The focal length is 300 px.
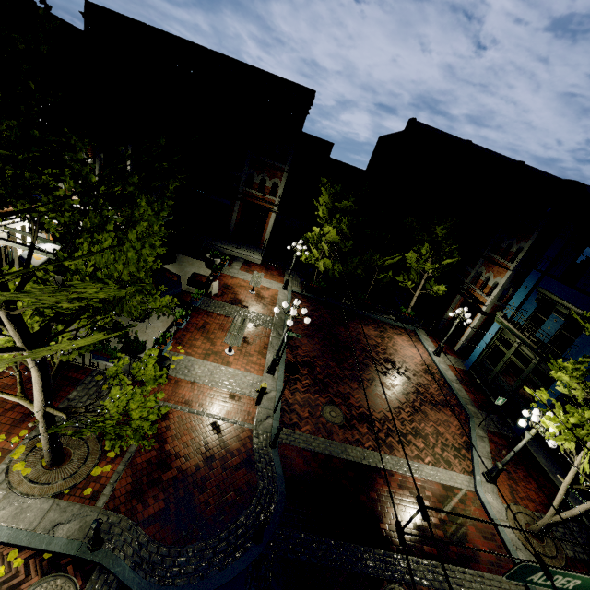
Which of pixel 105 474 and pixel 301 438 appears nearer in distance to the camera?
pixel 105 474

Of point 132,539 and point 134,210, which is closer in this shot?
point 134,210

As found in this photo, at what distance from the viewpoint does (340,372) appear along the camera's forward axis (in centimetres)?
1456

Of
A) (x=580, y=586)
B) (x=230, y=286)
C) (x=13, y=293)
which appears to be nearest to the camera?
(x=13, y=293)

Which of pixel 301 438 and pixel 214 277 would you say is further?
pixel 214 277

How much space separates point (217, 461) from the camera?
28.5 ft

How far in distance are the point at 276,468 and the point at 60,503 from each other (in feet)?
17.5

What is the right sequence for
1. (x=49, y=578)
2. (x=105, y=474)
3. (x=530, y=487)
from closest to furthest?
(x=49, y=578) → (x=105, y=474) → (x=530, y=487)

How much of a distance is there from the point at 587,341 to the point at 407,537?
11.8 meters

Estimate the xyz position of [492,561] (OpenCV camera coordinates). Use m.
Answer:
(5.90, 7.97, 8.80)

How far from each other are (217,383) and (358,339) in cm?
970

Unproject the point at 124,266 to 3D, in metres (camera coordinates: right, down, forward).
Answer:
(-2.18, -0.36, 3.78)

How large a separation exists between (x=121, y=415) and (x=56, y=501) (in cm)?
289

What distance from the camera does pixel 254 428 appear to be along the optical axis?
10.0 meters

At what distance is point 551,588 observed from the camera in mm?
4047

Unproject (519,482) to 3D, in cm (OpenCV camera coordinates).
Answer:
(900, 752, 1183)

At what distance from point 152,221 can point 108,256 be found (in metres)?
1.05

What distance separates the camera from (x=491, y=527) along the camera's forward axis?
9789 mm

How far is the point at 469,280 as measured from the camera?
2184cm

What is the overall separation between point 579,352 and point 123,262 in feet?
59.1

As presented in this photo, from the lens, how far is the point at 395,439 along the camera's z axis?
468 inches

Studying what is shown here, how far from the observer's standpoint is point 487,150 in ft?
80.2

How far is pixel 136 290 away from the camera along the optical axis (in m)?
3.79
